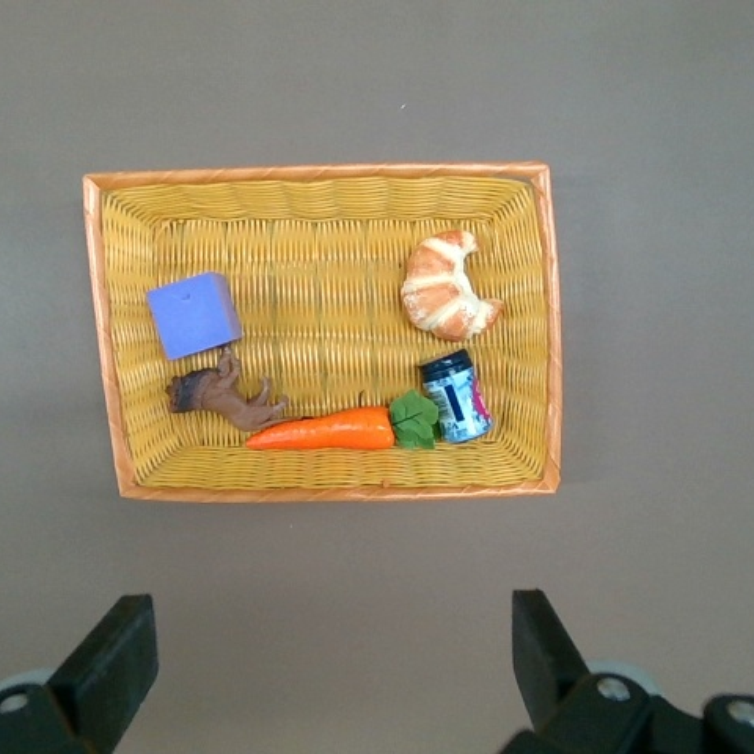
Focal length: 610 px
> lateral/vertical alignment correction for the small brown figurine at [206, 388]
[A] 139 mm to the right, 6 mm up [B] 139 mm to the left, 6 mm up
B
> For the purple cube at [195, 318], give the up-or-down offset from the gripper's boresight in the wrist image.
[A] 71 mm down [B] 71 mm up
B
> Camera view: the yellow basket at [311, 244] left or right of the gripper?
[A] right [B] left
B
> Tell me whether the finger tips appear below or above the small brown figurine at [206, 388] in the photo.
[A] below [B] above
A
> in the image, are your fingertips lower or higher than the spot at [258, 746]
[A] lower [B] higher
B
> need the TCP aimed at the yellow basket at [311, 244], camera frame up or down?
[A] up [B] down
A
